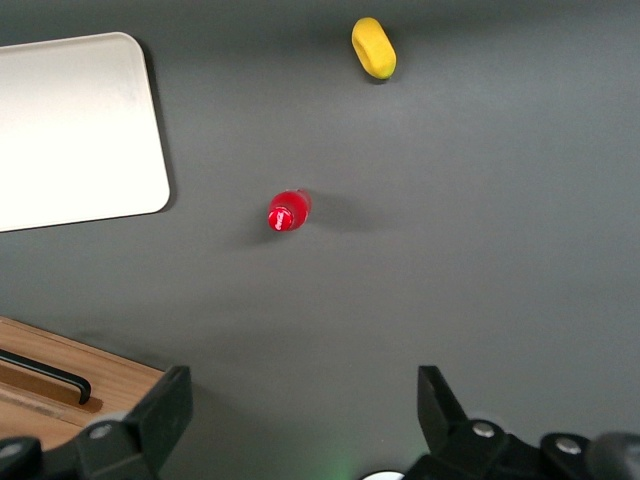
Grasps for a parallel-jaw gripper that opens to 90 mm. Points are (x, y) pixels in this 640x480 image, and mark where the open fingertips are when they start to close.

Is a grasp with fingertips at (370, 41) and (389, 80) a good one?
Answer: No

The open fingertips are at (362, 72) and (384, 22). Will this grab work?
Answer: Yes

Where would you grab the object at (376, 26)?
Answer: [[354, 61], [391, 39]]

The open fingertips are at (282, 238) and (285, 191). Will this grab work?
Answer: Yes

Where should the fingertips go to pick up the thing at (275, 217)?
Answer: [[262, 212], [307, 212]]

